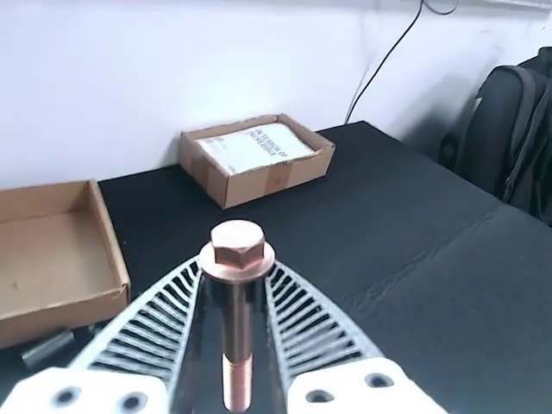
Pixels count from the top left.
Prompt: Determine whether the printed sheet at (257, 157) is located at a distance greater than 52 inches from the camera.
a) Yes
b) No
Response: b

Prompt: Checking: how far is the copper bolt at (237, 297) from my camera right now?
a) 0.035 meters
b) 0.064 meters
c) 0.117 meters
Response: c

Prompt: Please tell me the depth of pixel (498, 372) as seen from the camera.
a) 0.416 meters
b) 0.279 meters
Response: a

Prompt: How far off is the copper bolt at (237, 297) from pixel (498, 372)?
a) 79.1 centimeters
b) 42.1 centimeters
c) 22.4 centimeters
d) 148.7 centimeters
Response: b

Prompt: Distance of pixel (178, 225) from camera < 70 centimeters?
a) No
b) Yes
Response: b

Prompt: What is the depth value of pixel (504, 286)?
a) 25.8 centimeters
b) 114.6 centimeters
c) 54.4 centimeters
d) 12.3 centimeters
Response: c

